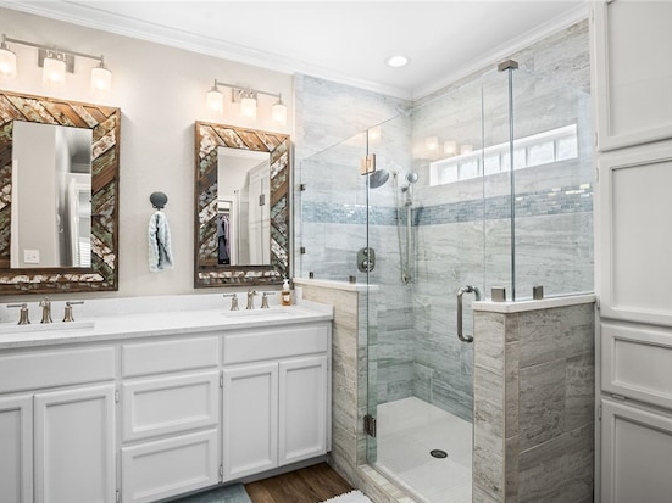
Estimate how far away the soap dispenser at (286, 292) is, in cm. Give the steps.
Edges: (286, 278), (286, 306)
Actual size ≈ 19.9 cm
Size in pixels = 306 - 278 = 28 px
Focal length ≈ 400 px
Depth = focal length * actual size / size in pixels = 400 * 19.9 / 28 = 284.3 cm
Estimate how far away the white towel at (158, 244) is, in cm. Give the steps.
Edges: (158, 210), (160, 270)
Actual size ≈ 38.0 cm
Size in pixels = sqrt((160 - 158)^2 + (270 - 210)^2) = 60 px
Depth = focal length * actual size / size in pixels = 400 * 38.0 / 60 = 253.3 cm
